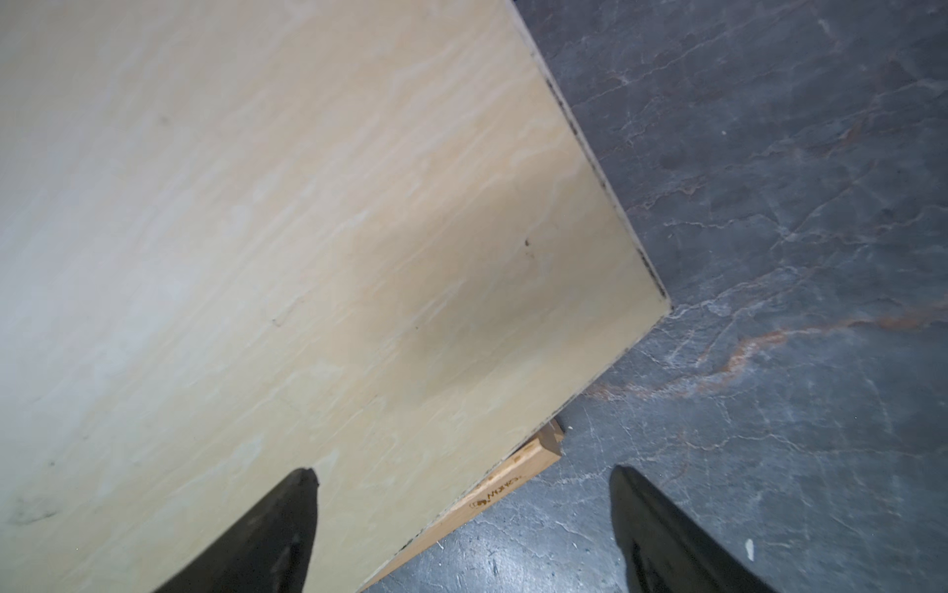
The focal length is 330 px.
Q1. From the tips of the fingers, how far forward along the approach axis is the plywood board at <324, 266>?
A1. About 4.6 cm

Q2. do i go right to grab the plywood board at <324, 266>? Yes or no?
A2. No

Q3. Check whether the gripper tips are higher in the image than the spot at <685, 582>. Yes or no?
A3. Yes

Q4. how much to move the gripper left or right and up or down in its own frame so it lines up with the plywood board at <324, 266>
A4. 5.1 cm to the left / 4.4 cm up

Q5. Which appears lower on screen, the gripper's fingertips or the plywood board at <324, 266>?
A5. The gripper's fingertips

